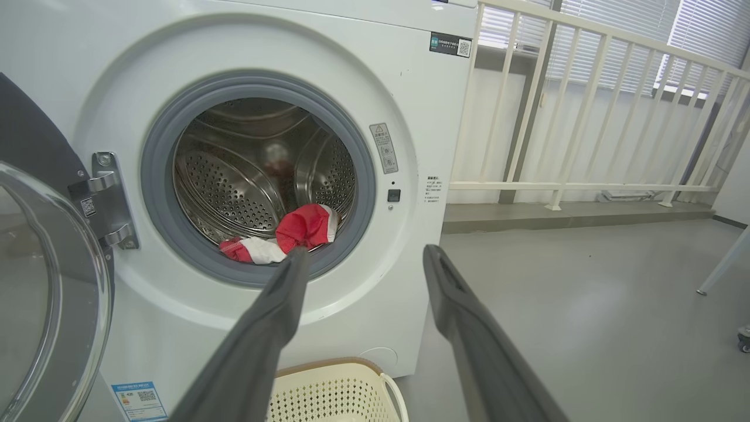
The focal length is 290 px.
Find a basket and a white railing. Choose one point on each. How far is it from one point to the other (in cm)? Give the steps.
Basket: at (329, 390), depth ≈ 57.8 cm
White railing: at (672, 145), depth ≈ 193.7 cm
Difference across the image ≈ 240.6 cm
Depth difference = 193.7 - 57.8 = 135.9 cm
Total distance = √(difference across the image² + depth difference²) = √(240.6² + 135.9²) = 276.3 cm
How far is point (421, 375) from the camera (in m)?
0.72
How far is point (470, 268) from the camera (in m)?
1.23
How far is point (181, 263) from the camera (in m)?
0.45
